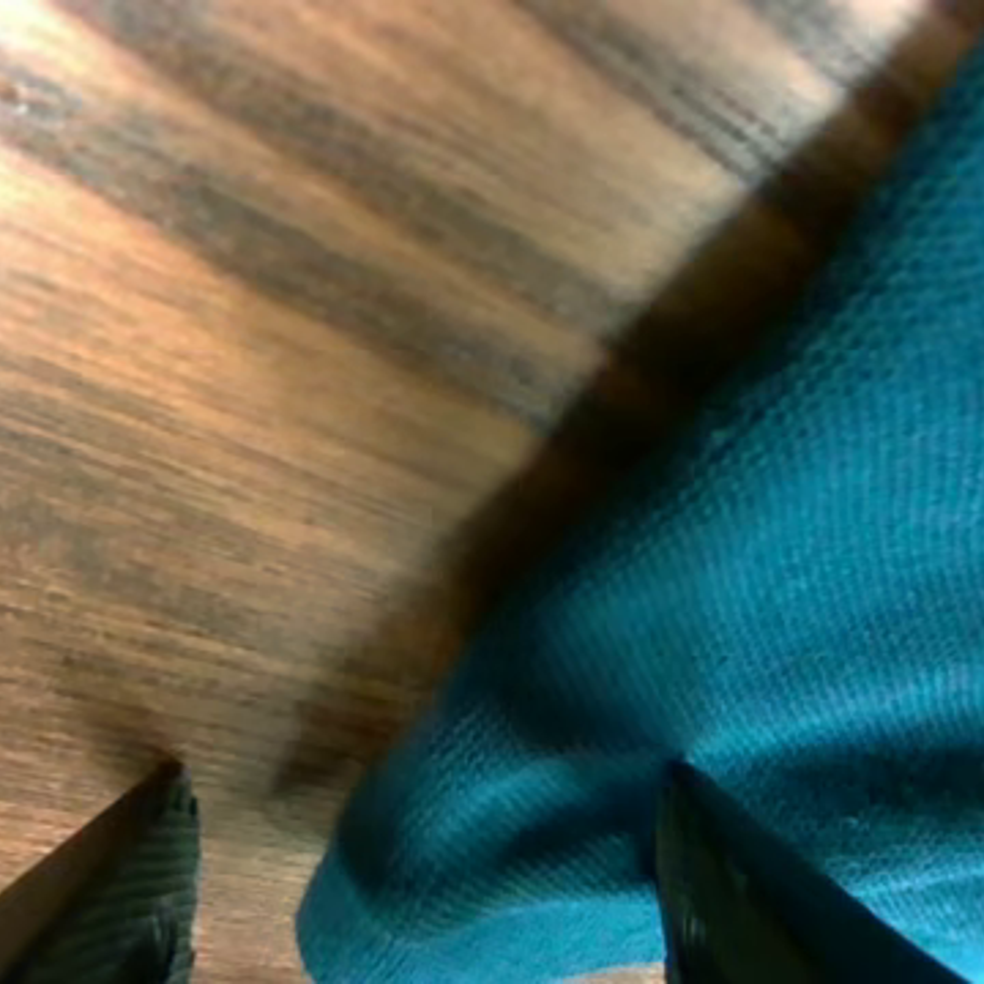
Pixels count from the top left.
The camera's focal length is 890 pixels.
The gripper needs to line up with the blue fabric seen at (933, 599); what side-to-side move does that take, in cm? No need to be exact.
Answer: Around 5 cm to the right.
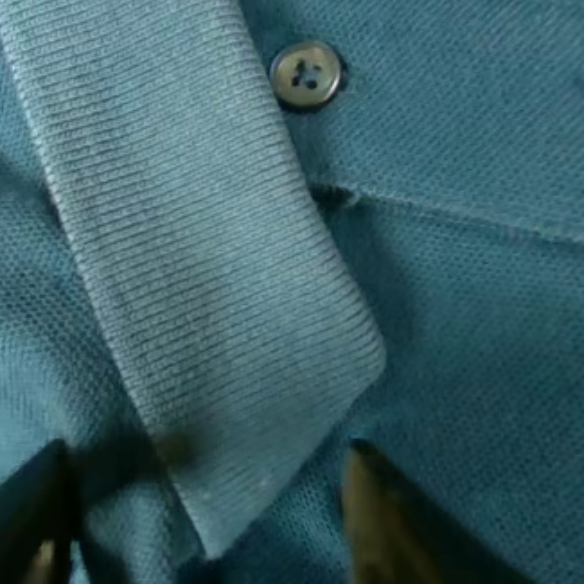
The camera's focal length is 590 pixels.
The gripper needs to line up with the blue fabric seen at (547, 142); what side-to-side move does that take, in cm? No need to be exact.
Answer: Around 5 cm to the right.
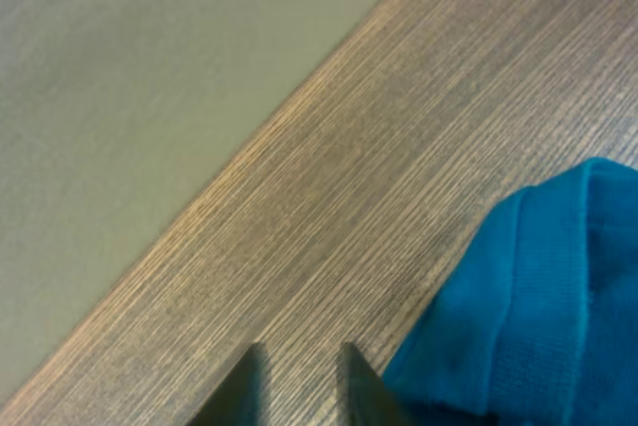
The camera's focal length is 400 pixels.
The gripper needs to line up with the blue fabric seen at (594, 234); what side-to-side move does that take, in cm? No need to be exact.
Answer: Around 10 cm to the right.
